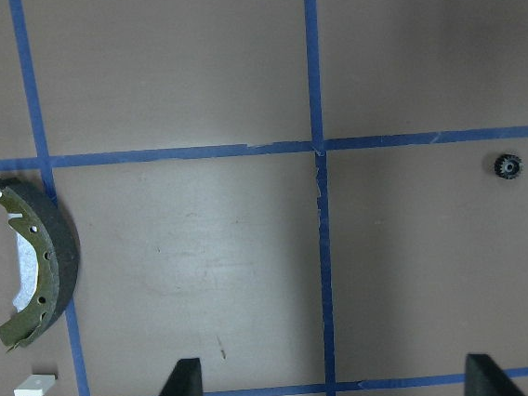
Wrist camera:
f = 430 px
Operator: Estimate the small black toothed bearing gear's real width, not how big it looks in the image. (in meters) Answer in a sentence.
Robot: A gripper closing on the small black toothed bearing gear needs an opening of about 0.024 m.
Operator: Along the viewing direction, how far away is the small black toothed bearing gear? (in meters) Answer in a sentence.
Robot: By my estimate, the small black toothed bearing gear is 0.385 m from the camera.
